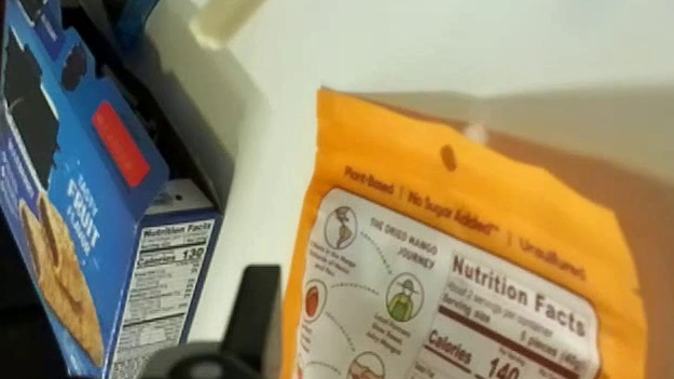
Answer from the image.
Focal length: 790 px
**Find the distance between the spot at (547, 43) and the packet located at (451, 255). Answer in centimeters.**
The distance is about 7 centimeters.

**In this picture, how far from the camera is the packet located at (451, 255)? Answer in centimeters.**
23 centimeters from the camera.

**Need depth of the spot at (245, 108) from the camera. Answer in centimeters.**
Approximately 33 centimeters.

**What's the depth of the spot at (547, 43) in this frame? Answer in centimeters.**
20 centimeters or so.

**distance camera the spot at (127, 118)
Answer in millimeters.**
Its depth is about 351 millimeters.

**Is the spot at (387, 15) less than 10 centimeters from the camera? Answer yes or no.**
No

